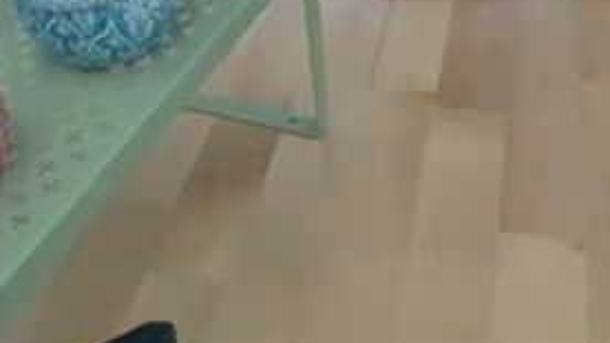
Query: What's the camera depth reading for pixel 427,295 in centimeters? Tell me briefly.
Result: Pixel 427,295 sits about 36.7 centimeters away.
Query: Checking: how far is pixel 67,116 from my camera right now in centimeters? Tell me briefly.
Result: Roughly 27.9 centimeters from the viewpoint.
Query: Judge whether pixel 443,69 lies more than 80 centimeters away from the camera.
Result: no
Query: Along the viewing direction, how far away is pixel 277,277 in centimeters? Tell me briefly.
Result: Maybe 38.6 centimeters.
